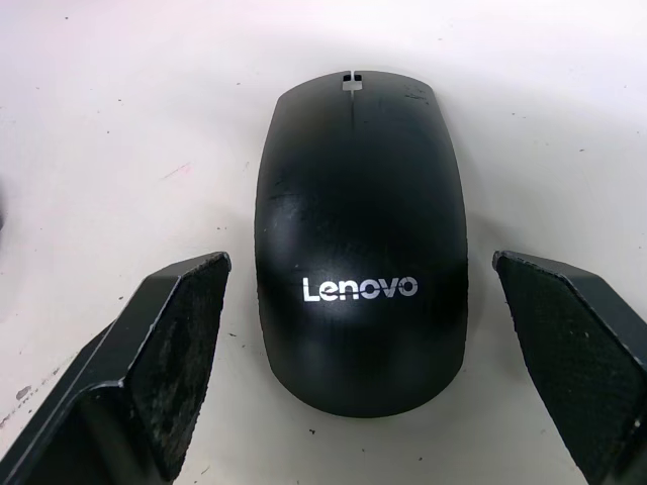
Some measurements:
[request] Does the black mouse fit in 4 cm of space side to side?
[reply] No.
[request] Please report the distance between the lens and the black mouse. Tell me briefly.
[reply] The depth of the black mouse is 9.5 cm.
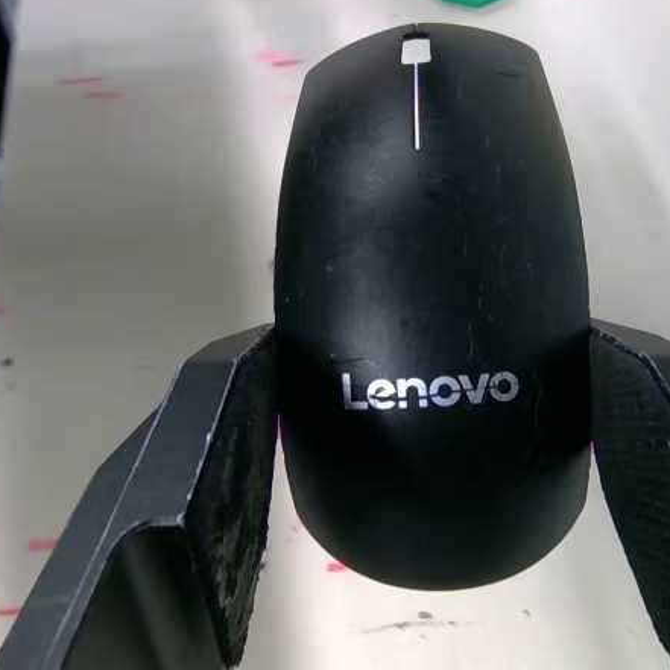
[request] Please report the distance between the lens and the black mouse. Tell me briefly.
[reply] The depth of the black mouse is 8.6 cm.
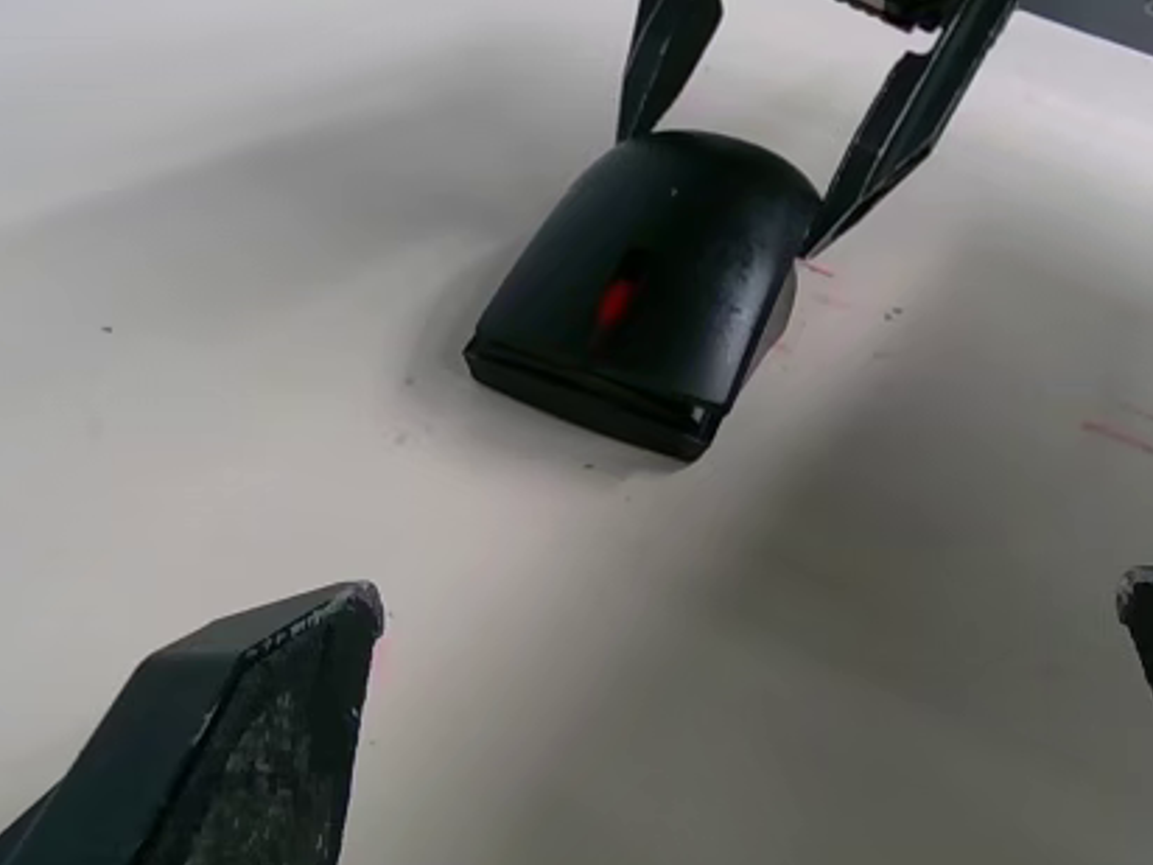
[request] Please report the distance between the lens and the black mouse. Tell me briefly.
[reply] The depth of the black mouse is 23.9 cm.
